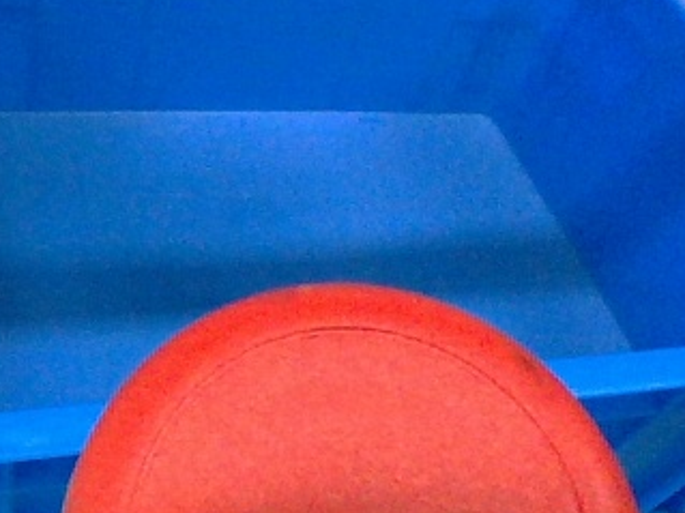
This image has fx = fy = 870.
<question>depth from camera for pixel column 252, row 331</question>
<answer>0.072 m.</answer>
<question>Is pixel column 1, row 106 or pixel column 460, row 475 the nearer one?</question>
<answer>Pixel column 460, row 475.</answer>
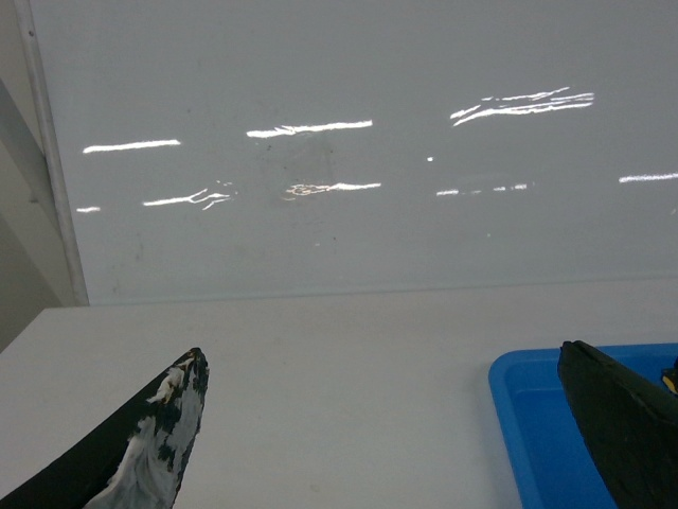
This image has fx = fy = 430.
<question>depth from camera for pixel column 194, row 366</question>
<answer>0.091 m.</answer>
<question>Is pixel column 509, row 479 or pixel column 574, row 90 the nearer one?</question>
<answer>Pixel column 509, row 479.</answer>
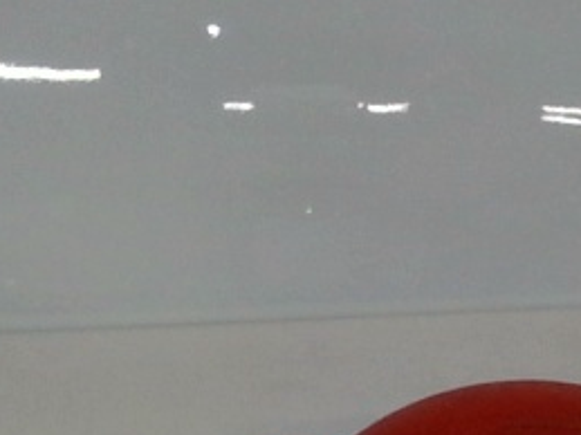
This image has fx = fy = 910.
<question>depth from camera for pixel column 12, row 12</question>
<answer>0.541 m.</answer>
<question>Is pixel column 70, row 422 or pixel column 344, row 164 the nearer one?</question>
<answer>Pixel column 70, row 422.</answer>
